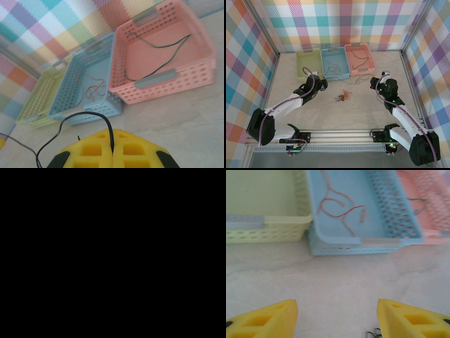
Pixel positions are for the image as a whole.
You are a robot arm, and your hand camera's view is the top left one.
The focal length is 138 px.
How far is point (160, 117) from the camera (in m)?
0.29
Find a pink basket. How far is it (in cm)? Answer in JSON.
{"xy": [164, 78], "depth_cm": 24.8}
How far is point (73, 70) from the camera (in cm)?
53.9
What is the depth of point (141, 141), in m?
0.07
